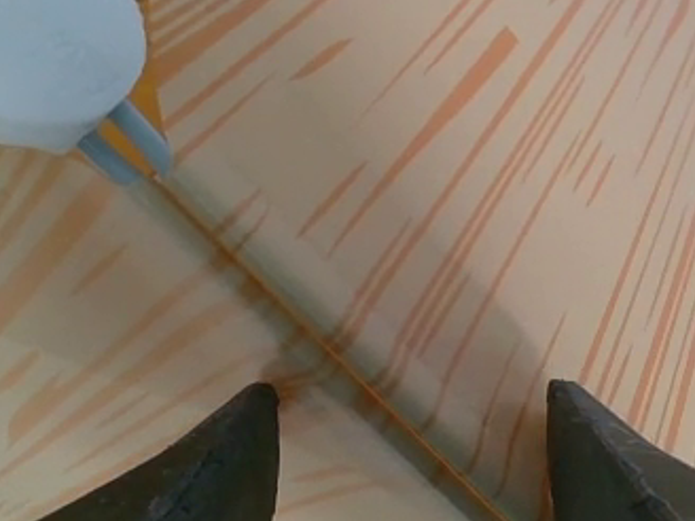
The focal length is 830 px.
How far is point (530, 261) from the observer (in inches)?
6.19

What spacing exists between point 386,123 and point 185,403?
0.062 m

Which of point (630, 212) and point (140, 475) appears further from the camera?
point (630, 212)

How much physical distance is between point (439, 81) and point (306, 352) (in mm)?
65

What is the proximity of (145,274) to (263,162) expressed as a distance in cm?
2.7

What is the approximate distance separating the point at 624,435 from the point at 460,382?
3.1 centimetres

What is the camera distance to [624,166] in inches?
7.56

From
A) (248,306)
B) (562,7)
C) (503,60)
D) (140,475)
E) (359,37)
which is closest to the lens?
(140,475)

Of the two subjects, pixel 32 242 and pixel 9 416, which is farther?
pixel 9 416

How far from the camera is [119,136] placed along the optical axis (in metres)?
0.119

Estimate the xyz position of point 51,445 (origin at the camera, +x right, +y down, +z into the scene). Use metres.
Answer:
(-0.066, 0.042, 0.189)

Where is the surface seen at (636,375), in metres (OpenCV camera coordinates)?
(0.060, 0.024, 0.164)

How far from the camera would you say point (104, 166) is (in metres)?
0.120

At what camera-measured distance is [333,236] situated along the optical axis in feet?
0.429

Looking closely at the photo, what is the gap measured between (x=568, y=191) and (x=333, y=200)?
0.064 meters

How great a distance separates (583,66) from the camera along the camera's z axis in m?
0.197

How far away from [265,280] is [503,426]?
48mm

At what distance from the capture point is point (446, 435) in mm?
130

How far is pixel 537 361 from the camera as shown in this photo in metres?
0.147

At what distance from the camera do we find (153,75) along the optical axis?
128mm

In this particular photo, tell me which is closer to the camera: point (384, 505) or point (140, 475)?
point (140, 475)

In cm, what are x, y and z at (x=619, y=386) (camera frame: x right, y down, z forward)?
(5.4, 2.5, 15.9)

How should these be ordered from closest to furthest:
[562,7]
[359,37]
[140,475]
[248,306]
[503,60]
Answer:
[140,475]
[248,306]
[359,37]
[503,60]
[562,7]
